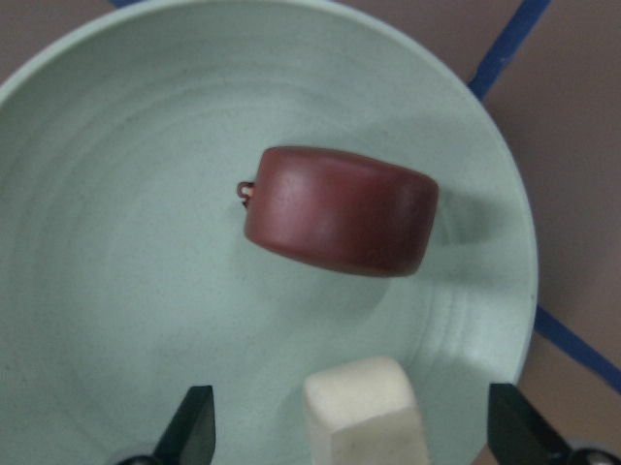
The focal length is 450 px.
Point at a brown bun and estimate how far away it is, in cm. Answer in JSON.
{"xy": [340, 210], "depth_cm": 12.9}
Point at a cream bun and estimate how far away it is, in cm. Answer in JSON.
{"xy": [367, 411], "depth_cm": 13.9}
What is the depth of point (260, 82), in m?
0.15
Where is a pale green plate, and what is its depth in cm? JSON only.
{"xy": [108, 291], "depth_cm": 15.1}
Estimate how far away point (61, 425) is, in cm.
15.0
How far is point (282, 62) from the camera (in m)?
0.15
